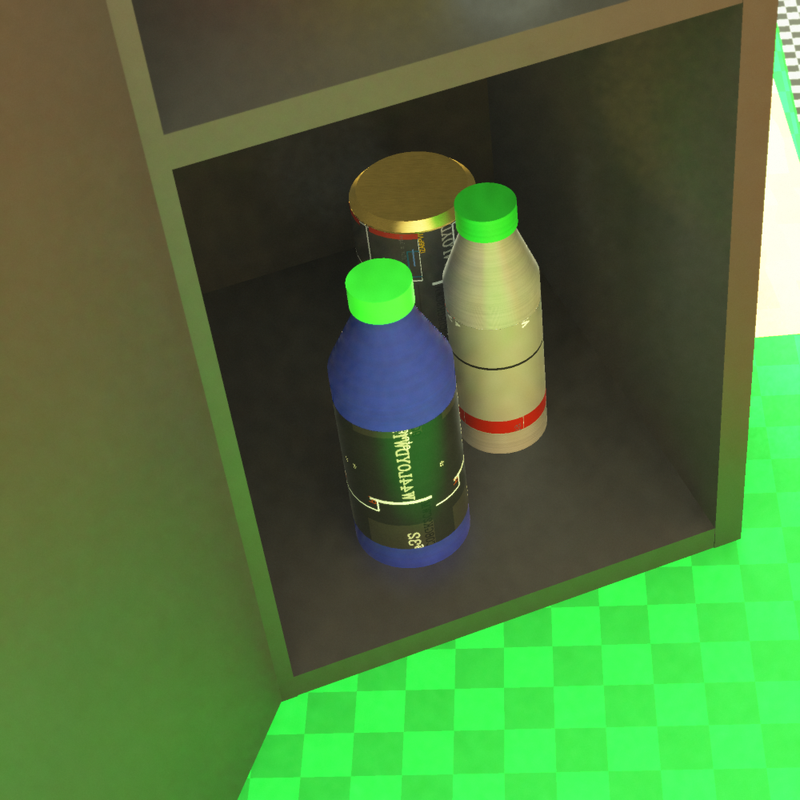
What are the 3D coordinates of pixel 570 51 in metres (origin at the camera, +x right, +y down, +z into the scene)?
(0.062, -0.128, 0.619)

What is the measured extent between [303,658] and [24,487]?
298 millimetres

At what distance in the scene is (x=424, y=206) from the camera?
2.800ft

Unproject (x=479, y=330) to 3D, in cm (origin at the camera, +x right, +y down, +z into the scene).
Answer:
(3.9, -3.5, 83.3)

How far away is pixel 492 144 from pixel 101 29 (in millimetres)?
496

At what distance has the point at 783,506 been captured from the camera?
0.870 m

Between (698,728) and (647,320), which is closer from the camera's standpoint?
(698,728)

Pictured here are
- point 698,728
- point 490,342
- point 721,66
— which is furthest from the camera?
point 490,342

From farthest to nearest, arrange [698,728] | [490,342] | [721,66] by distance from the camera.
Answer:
1. [490,342]
2. [698,728]
3. [721,66]

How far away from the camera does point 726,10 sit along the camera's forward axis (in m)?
0.647

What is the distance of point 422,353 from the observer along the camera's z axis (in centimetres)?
76.2

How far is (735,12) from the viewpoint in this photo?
64.0cm

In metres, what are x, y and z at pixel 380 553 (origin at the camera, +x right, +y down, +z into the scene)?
(-0.010, 0.077, 0.844)

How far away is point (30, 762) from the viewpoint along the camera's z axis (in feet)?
1.883

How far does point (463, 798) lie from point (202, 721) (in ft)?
0.431

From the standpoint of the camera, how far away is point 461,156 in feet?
3.313

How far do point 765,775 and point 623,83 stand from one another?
0.321 metres

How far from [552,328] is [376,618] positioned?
22.3 cm

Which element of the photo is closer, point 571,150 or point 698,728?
point 698,728

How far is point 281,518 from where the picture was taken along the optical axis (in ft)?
2.878

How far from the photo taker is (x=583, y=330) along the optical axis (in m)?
0.951

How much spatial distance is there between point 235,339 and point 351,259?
0.092m
